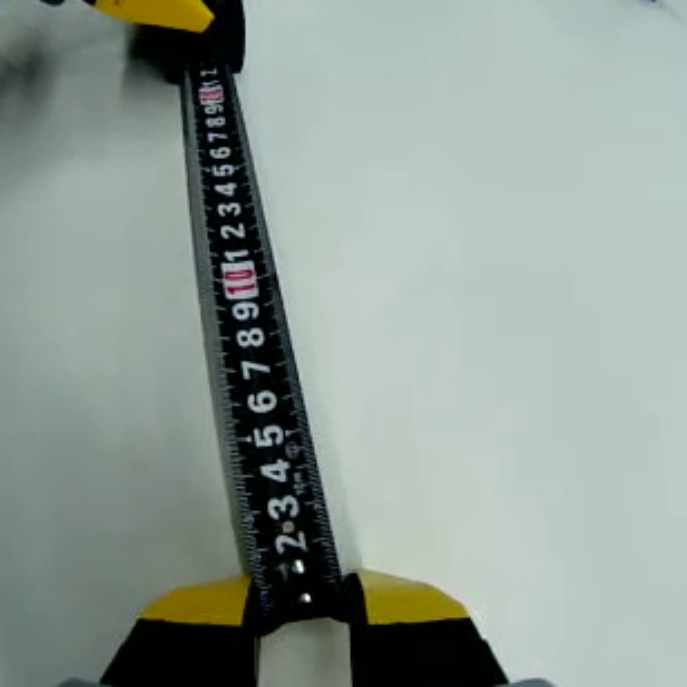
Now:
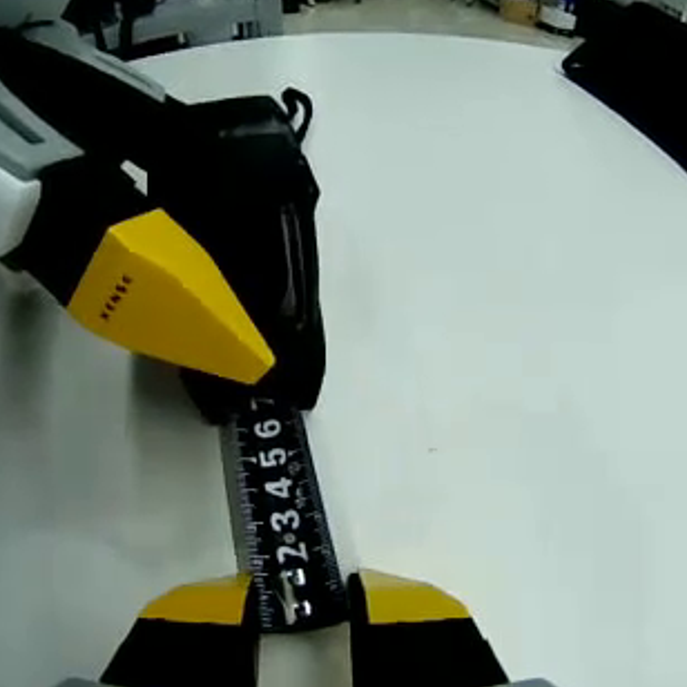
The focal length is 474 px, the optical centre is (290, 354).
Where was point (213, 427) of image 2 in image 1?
[181, 87]
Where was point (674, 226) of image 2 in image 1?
[572, 4]
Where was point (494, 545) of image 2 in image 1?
[380, 133]
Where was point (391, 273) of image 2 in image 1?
[310, 9]
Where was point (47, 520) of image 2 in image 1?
[63, 158]
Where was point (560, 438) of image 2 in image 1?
[435, 86]
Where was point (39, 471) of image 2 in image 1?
[57, 136]
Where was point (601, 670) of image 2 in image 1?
[485, 222]
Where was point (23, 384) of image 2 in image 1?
[43, 100]
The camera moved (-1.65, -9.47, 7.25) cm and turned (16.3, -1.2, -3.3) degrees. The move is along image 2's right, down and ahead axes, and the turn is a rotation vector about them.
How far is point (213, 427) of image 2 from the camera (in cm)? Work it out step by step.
Match in image 1: (181, 87)
Lens distortion: too large to triangulate
Depth by eye ≈ 15.5 cm
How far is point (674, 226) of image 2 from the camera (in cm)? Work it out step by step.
Match in image 1: (572, 4)
Lens distortion: too large to triangulate
Depth by eye ≈ 22.7 cm
